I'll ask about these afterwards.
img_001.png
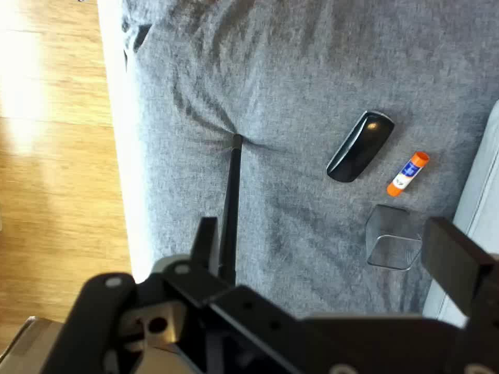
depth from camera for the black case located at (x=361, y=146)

about 71.5cm

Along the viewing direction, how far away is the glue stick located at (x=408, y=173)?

about 74.3cm

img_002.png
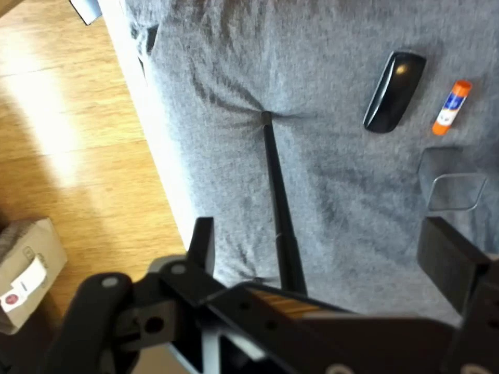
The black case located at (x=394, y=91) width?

about 6.7cm

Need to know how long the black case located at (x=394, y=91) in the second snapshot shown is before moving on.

about 15.4cm

